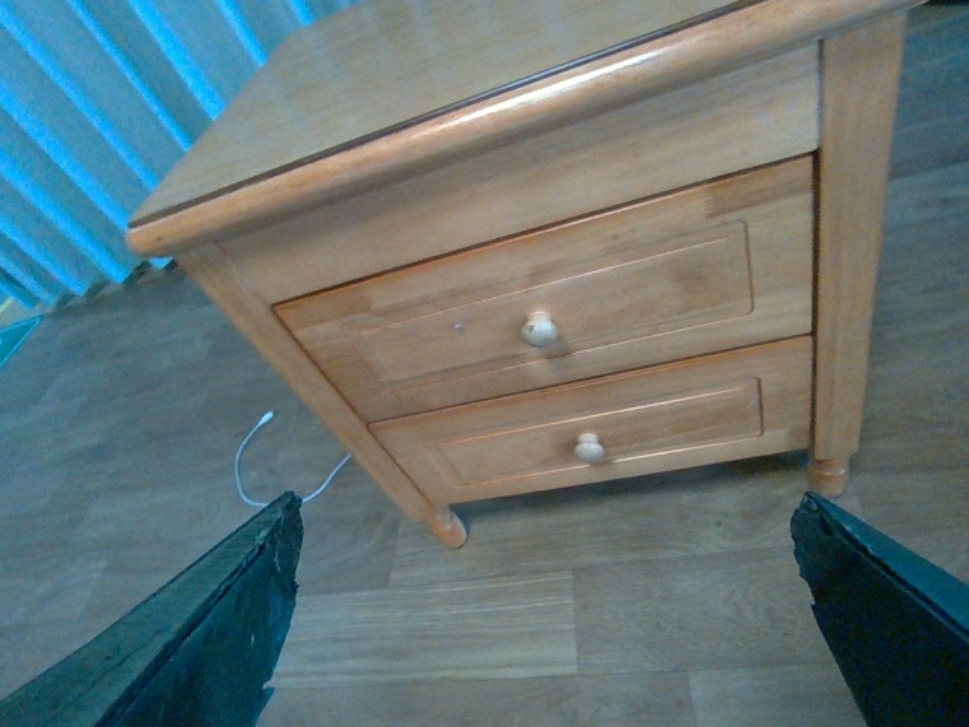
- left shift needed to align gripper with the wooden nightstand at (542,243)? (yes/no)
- No.
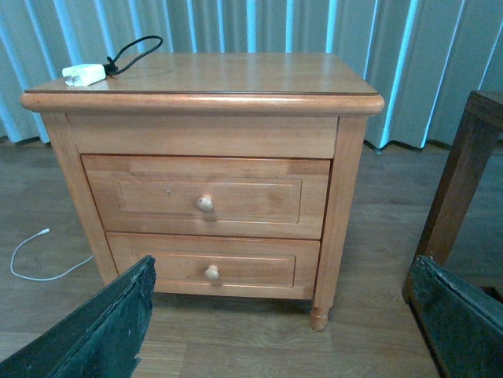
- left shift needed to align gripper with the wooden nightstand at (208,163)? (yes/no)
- Yes.
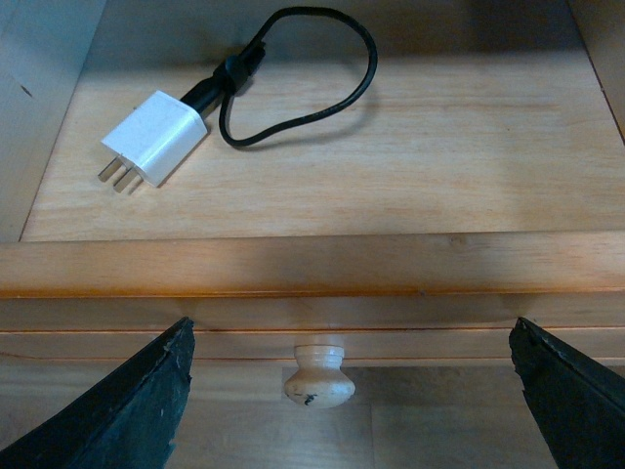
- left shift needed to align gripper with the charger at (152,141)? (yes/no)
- Yes.
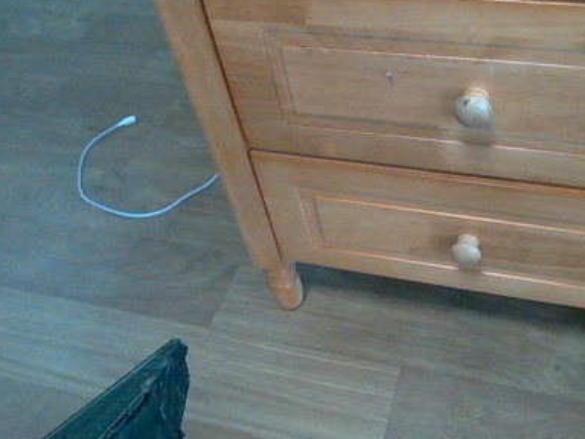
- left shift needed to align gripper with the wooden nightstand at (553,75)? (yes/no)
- No.
